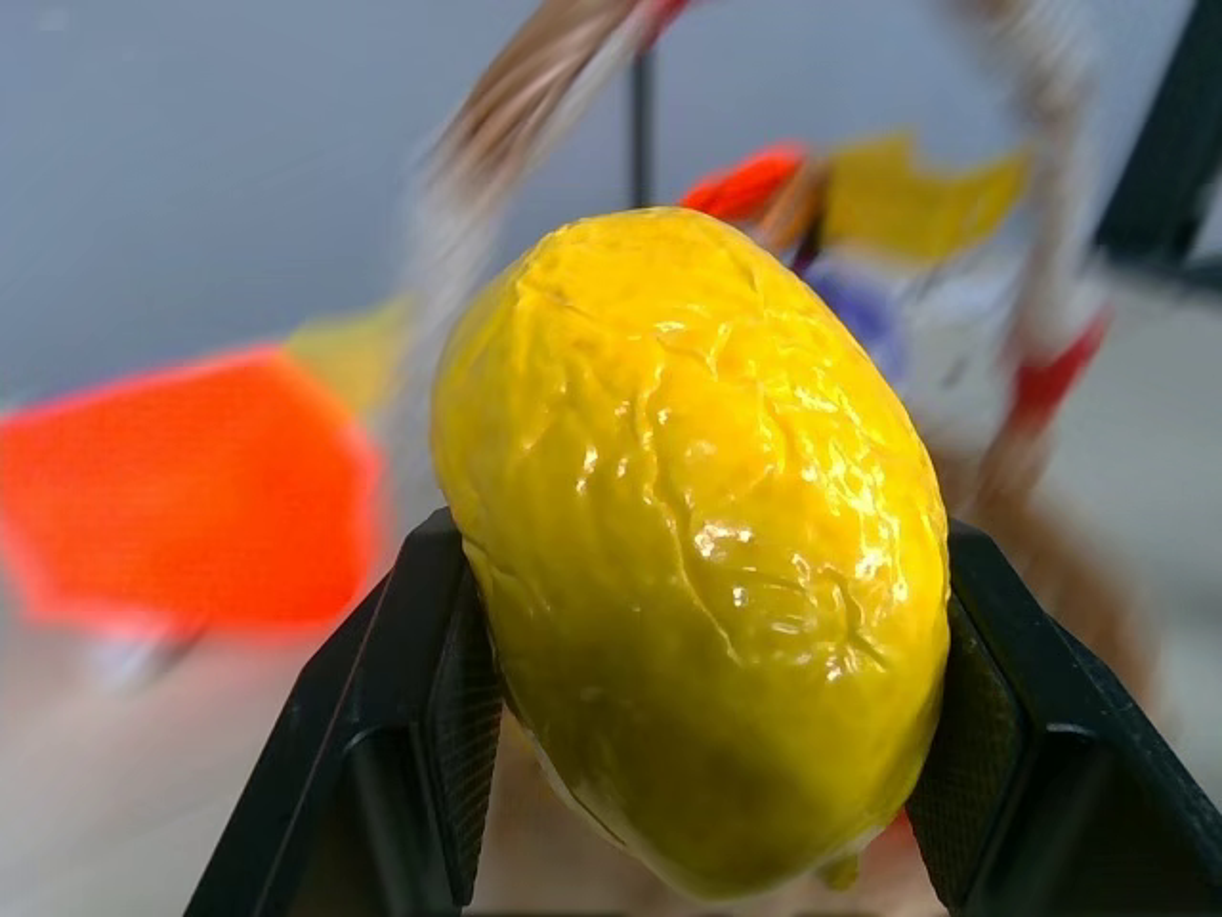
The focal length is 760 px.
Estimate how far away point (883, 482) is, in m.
0.066
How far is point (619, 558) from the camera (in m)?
0.061
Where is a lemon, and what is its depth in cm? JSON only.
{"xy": [690, 486], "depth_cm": 6.0}
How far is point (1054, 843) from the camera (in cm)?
6.2
